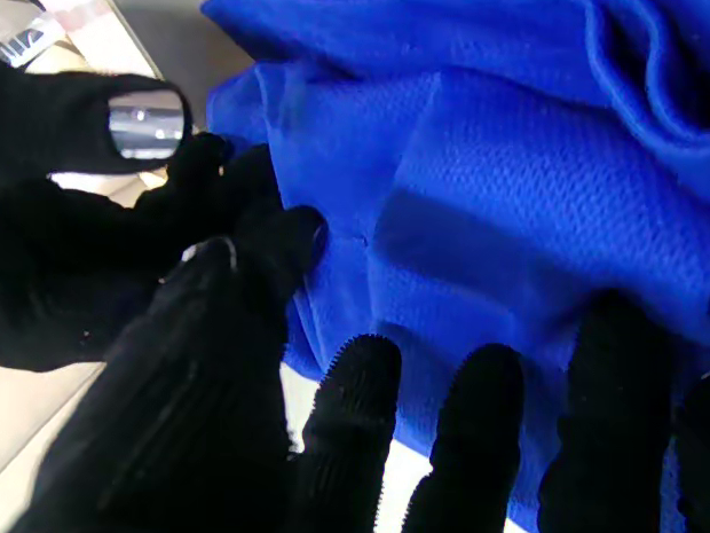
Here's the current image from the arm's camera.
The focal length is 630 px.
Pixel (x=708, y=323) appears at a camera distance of four inches.
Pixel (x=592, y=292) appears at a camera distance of five inches.
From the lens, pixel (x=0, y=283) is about six inches away.
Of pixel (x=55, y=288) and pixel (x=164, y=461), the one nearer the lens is pixel (x=164, y=461).
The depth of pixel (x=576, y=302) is five inches.
